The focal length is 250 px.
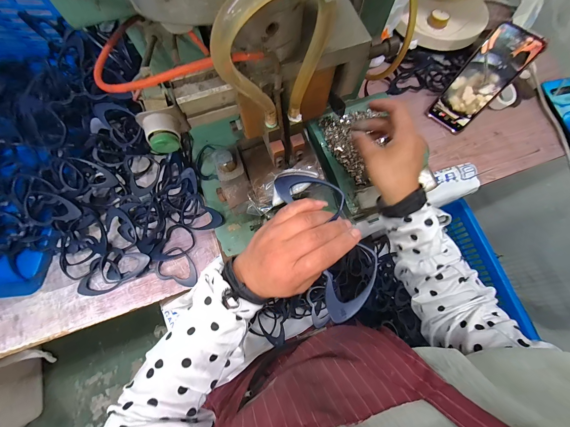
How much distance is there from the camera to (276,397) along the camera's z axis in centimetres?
24.1

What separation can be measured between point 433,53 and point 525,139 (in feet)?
0.842

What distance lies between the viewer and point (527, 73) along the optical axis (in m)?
0.535

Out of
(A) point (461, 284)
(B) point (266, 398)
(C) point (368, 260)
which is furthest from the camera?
(C) point (368, 260)

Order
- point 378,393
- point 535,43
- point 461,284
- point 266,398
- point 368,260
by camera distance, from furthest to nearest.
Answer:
point 368,260
point 535,43
point 461,284
point 266,398
point 378,393

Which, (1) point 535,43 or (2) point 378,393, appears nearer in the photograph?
(2) point 378,393

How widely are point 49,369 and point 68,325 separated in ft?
3.146

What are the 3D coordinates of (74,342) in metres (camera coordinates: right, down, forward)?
(-0.850, 0.522, 1.013)

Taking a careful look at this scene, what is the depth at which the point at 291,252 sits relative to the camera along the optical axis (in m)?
0.226

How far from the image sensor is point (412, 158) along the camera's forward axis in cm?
27.5

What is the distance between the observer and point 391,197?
0.291 m

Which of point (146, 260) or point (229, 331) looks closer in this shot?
point (229, 331)

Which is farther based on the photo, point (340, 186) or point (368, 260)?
point (368, 260)

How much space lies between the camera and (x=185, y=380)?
0.820 ft

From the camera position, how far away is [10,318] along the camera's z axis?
410mm

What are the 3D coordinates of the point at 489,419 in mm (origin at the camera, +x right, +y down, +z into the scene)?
(153, 154, 188)

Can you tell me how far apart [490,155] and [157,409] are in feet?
2.171

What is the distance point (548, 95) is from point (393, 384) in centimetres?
67.2

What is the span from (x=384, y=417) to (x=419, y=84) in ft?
1.913

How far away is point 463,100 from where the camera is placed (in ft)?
1.522

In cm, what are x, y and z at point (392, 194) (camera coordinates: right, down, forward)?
(12.4, -2.2, 28.9)

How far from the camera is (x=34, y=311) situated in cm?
41.3

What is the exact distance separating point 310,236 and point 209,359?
6.83 inches
